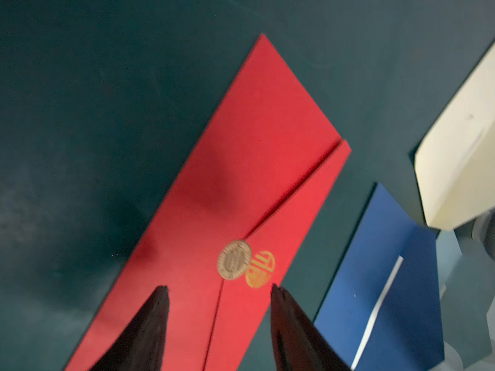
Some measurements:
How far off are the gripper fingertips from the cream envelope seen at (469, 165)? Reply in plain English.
The cream envelope seen at (469, 165) is located 38.7cm from the end effector's fingertips.

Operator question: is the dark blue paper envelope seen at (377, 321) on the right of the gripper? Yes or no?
Yes

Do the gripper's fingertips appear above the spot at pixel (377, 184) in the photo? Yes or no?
No.

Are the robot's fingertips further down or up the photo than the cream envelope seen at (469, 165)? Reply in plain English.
The robot's fingertips are further down in the photo.

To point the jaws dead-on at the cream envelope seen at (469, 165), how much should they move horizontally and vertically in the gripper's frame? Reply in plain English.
In the tool frame, pointing the fingers straight at the cream envelope seen at (469, 165) calls for a shift of 33.3cm right and 2.3cm down.

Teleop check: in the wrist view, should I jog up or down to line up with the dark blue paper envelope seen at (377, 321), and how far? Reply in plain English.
In the wrist camera image, the vertical offset of the dark blue paper envelope seen at (377, 321) from the gripper's pointing line is 15.3cm down.

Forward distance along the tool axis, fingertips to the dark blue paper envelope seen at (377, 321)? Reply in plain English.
The forward distance from the fingertips along the gripper's pointing direction to the dark blue paper envelope seen at (377, 321) is 8.1cm.

